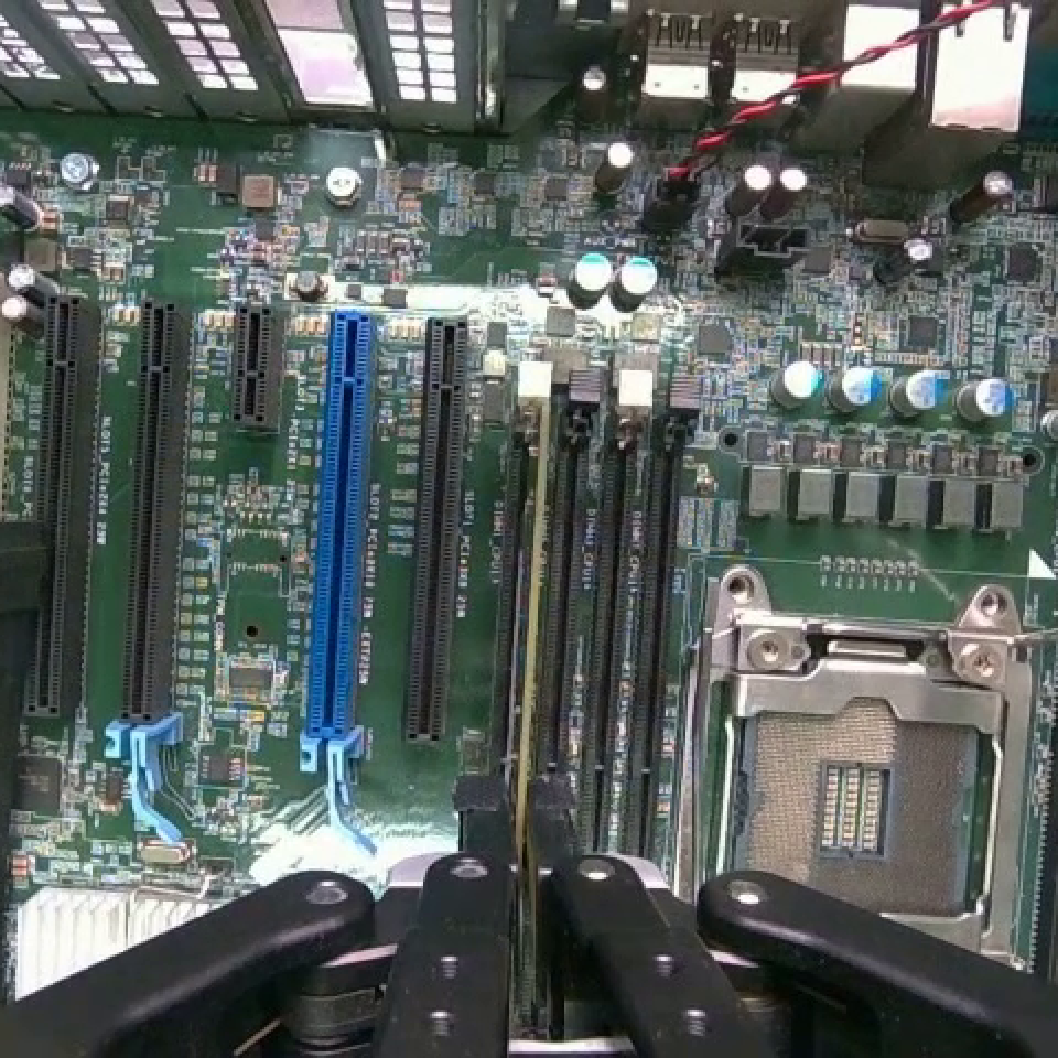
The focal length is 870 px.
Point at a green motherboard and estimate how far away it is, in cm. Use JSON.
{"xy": [258, 554], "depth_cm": 19.3}
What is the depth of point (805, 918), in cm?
9.6
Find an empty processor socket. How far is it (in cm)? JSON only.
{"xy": [862, 772], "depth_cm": 19.2}
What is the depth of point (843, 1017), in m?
0.09
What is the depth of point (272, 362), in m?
0.19
